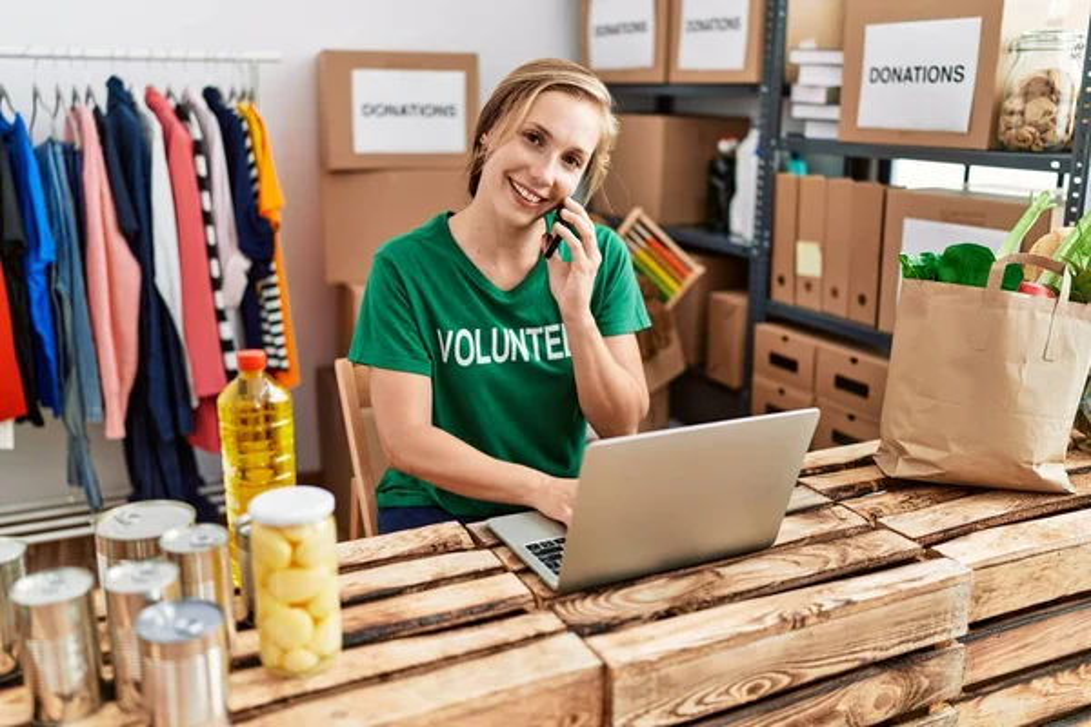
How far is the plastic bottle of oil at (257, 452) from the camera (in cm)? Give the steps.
Edge pixels: (261, 350), (236, 580)
Real span: about 30.0 cm
Span in the image = sqrt((261 - 236)^2 + (580 - 350)^2) = 231 px
Focal length: about 1020 px
Depth = focal length * real span / span in the image = 1020 * 30.0 / 231 = 132.5 cm
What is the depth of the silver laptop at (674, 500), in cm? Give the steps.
Edge pixels: (486, 523), (807, 452)
Real span: about 37.3 cm
Span in the image = sqrt((807 - 486)^2 + (523 - 452)^2) = 329 px
Depth = focal length * real span / span in the image = 1020 * 37.3 / 329 = 115.6 cm
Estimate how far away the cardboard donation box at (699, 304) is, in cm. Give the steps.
Edge pixels: (723, 255), (689, 366)
Real span: about 39.7 cm
Span in the image = sqrt((723 - 689)^2 + (366 - 255)^2) = 116 px
Depth = focal length * real span / span in the image = 1020 * 39.7 / 116 = 349.1 cm
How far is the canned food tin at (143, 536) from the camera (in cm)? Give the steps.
Edge pixels: (95, 559), (193, 506)
Real span: about 11.1 cm
Span in the image = sqrt((193 - 95)^2 + (559 - 506)^2) = 111 px
Depth = focal length * real span / span in the image = 1020 * 11.1 / 111 = 102.0 cm
